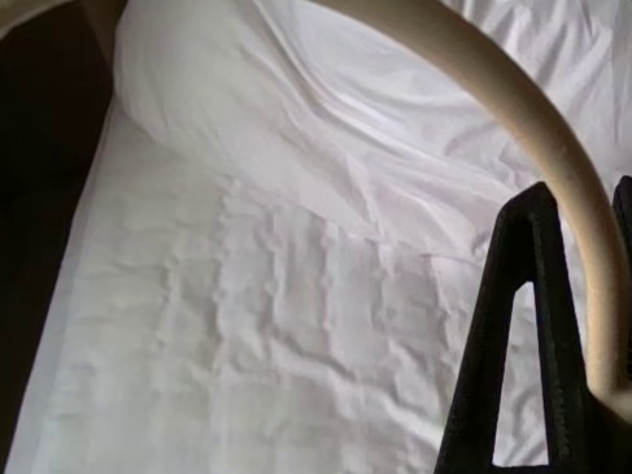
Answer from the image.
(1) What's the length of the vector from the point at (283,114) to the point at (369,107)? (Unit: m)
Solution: 0.13 m
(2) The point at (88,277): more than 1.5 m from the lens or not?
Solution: no
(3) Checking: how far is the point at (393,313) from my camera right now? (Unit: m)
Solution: 0.98 m
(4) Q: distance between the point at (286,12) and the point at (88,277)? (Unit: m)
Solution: 0.41 m
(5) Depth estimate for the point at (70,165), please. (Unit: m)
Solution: 2.27 m
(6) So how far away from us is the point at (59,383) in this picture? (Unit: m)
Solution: 1.03 m
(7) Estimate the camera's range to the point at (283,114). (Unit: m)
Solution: 1.09 m
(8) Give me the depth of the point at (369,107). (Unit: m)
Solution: 1.00 m
